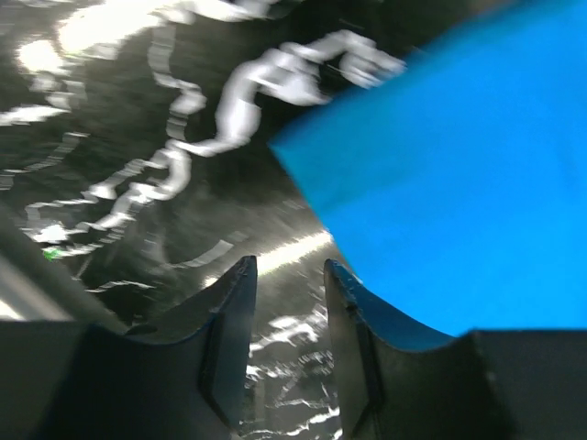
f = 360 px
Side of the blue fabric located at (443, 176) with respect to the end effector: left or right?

right

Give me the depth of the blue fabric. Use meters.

around 0.176 m

